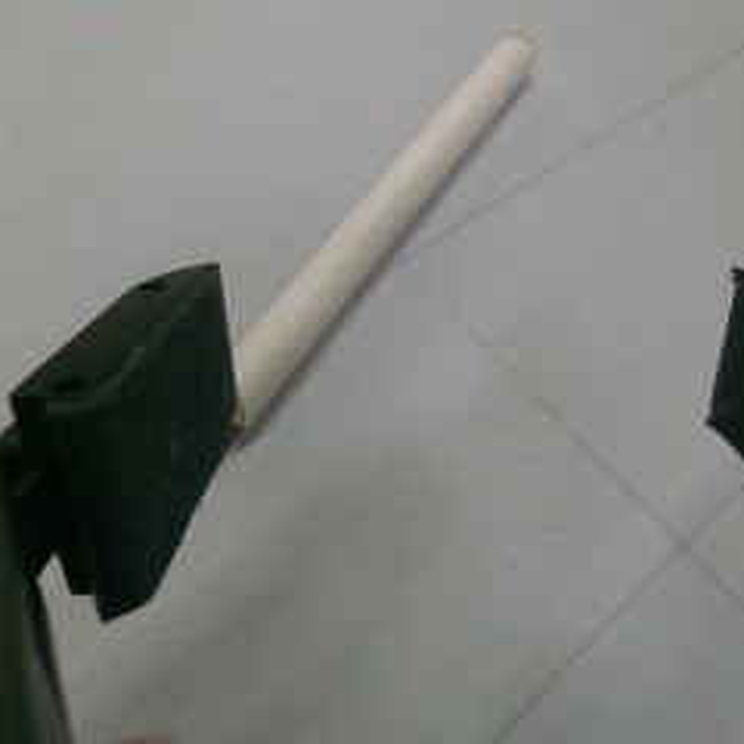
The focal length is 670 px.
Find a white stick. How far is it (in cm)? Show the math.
Pixel: (277, 342)
Opposite edges: (354, 207), (395, 240)
Apparent size = sqrt((395 - 354)^2 + (240 - 207)^2) = 53 px
Actual size ≈ 1.2 cm
Depth = focal length * actual size / apparent size = 670 * 1.2 / 53 = 15.2 cm
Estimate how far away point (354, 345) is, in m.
0.152
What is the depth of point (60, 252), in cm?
16.0
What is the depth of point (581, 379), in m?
0.150
